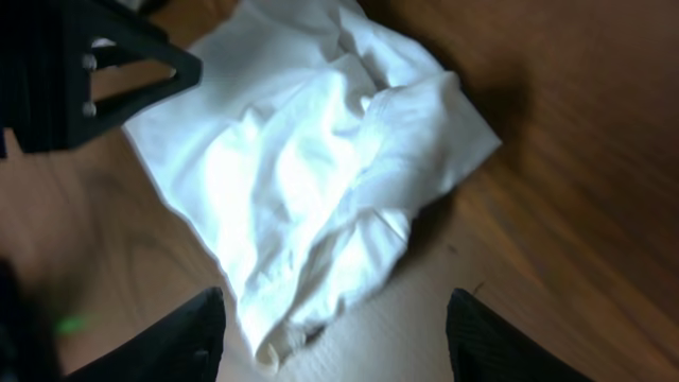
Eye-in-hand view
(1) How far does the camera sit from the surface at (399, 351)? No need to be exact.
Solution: Looking through the camera, the surface at (399, 351) is about 23 centimeters away.
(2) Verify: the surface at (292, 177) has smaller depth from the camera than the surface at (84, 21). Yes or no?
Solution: no
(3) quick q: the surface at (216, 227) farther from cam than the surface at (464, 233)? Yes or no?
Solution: yes
